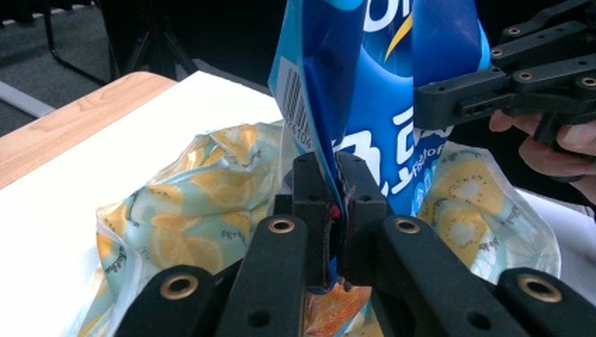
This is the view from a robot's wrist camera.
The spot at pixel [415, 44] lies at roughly 13 cm from the camera.
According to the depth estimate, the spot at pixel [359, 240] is 8 cm from the camera.
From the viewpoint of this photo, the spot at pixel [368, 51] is 9 cm away.
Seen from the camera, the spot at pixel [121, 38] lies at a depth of 120 cm.
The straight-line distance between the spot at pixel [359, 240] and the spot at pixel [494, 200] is 17 cm.
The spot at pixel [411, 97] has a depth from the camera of 12 cm.
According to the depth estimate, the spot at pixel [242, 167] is 24 cm from the camera.
